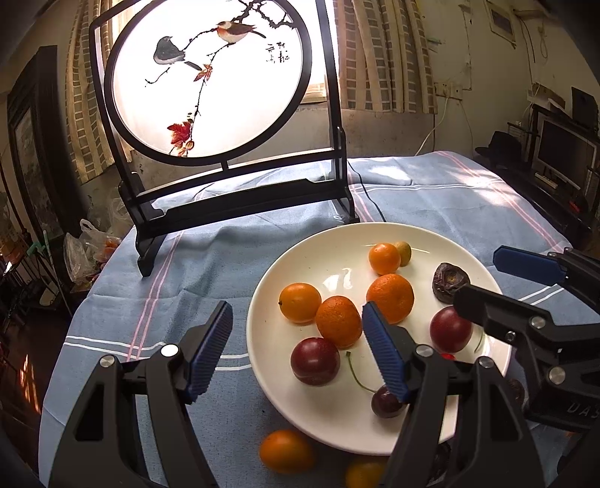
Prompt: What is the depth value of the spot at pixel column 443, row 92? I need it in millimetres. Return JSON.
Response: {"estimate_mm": 764}

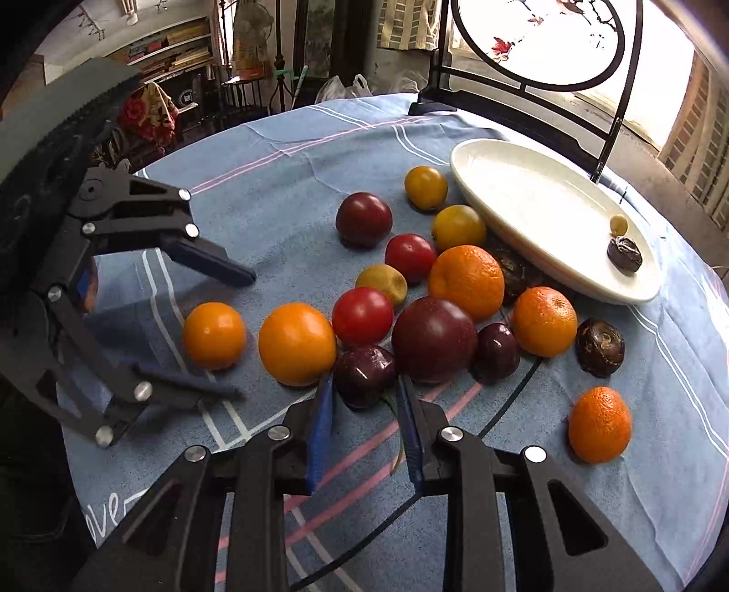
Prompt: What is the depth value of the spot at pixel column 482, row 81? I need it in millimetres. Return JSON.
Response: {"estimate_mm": 338}

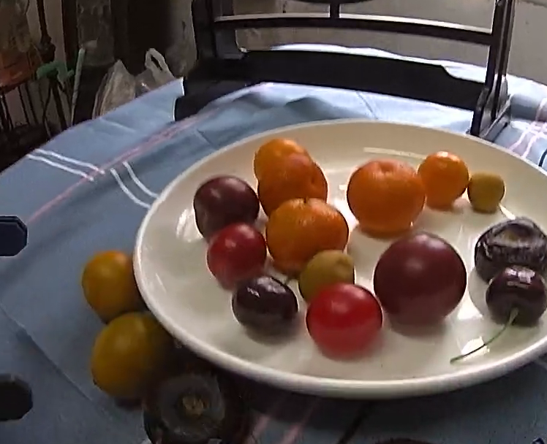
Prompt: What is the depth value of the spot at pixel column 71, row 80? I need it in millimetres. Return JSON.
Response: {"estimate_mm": 1791}

